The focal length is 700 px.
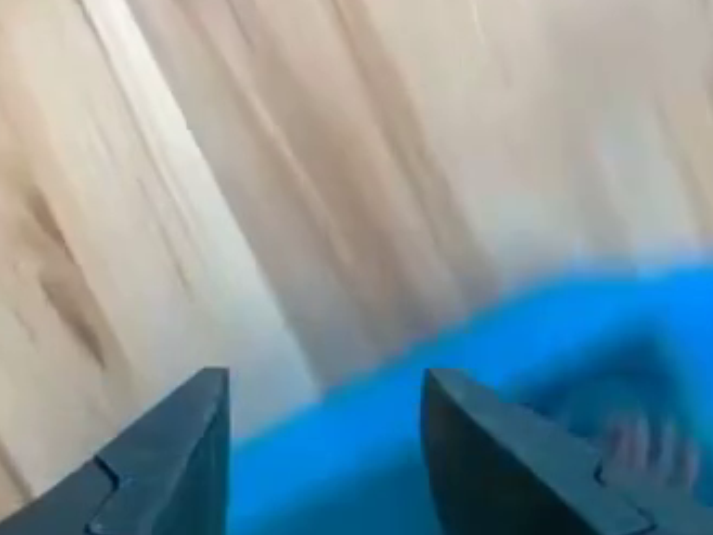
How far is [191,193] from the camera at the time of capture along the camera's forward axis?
18.5 centimetres

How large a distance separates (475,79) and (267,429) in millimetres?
109

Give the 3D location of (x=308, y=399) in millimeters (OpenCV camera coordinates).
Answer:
(-14, 37, 193)

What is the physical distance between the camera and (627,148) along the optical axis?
0.186 m

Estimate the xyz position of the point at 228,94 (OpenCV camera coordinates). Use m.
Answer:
(-0.034, -0.046, 0.182)

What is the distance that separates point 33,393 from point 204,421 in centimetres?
13.4

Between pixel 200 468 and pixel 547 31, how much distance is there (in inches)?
5.84

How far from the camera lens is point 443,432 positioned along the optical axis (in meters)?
0.096

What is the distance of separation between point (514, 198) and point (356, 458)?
8.1 centimetres

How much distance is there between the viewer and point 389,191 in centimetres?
18.6

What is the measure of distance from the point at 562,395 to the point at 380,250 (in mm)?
61

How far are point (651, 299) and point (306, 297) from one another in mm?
88

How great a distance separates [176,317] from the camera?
18.9 cm

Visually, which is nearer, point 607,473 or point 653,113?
point 607,473

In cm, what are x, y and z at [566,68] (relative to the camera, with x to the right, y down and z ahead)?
(5.2, -5.0, 18.3)

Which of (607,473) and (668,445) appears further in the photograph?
(668,445)

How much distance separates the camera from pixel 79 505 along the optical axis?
0.061 metres

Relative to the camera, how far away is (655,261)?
190 mm

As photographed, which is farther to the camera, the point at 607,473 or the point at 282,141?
the point at 282,141

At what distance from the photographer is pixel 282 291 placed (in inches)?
7.44

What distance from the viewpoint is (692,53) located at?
0.601ft
